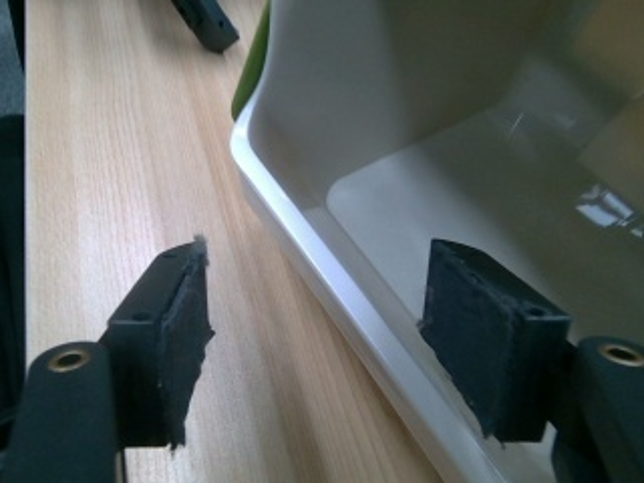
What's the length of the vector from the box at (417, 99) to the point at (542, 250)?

85 mm

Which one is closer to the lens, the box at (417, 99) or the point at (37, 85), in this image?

The box at (417, 99)

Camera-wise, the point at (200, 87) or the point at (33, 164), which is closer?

The point at (33, 164)

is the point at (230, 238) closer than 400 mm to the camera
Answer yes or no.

Yes

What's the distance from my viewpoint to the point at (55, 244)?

182 mm

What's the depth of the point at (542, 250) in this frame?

200 mm

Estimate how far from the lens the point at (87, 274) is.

177 mm

